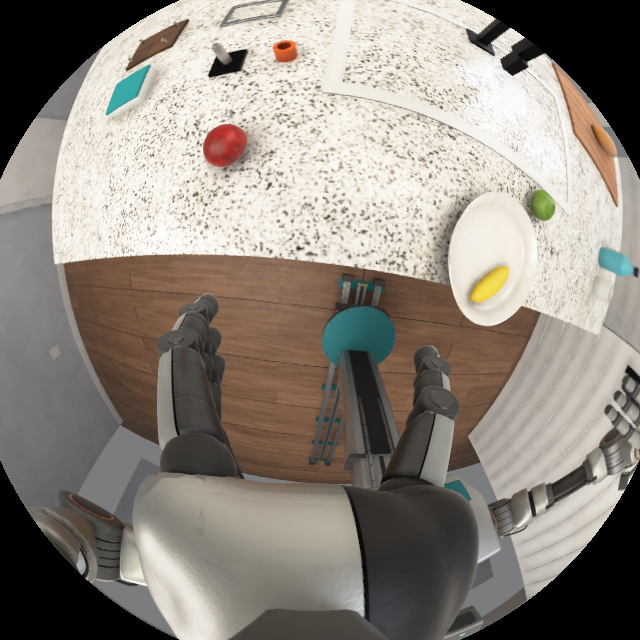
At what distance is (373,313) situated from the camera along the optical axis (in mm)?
1120

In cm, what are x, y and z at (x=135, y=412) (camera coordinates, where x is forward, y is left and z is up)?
(212.4, 283.1, -141.9)

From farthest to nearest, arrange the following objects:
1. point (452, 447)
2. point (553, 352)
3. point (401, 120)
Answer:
point (452, 447), point (553, 352), point (401, 120)

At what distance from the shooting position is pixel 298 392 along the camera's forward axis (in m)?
1.705

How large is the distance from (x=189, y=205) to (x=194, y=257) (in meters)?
1.145

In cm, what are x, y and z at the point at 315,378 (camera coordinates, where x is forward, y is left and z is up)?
(163.4, 3.6, -46.6)

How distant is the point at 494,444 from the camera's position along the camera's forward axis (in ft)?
5.112

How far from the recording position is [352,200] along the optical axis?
30.0 cm

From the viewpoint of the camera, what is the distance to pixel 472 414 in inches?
75.81

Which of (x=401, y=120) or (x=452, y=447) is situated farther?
(x=452, y=447)

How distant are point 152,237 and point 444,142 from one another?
599mm

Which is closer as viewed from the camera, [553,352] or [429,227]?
[429,227]

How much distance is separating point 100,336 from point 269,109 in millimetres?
2961

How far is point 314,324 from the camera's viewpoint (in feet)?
4.697

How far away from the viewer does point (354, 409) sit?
802 millimetres

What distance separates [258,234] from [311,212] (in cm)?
9.6

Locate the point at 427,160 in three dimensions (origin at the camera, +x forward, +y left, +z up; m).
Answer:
(0.258, -0.187, 0.278)

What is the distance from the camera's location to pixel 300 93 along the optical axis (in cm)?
21.0

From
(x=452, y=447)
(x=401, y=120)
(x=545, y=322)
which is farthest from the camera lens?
(x=452, y=447)

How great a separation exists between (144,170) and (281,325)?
1244mm

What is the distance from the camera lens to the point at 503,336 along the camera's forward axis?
146.1cm

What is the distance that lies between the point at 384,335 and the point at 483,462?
93.91 inches

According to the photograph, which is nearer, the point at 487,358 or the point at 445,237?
the point at 445,237
